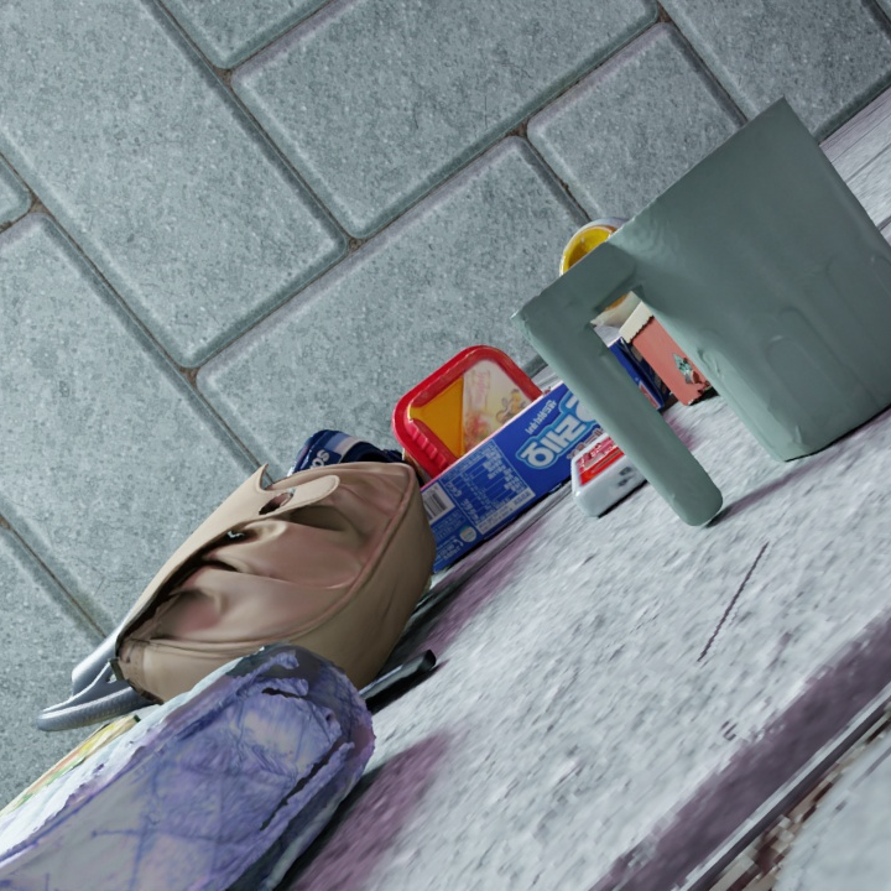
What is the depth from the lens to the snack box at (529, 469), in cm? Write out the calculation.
Edges: (433, 532), (648, 368)
Real span across the view ≈ 18.6 cm
Span in the image = √((648 − 433)² + (532 − 368)²) = 270 px
Focal length ≈ 1140 px
Depth = focal length × real span / span in the image = 1140 × 18.6 / 270 = 78.5 cm
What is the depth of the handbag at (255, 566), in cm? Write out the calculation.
Edges: (144, 591), (426, 589)
Real span across the view ≈ 16.2 cm
Span in the image = √((426 − 144)² + (591 − 589)²) = 282 px
Depth = focal length × real span / span in the image = 1140 × 16.2 / 282 = 65.5 cm
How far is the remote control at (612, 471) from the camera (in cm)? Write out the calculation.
Edges: (576, 502), (629, 459)
Real span across the view ≈ 3.8 cm
Span in the image = √((629 − 576)² + (502 − 459)²) = 68 px
Depth = focal length × real span / span in the image = 1140 × 3.8 / 68 = 63.7 cm
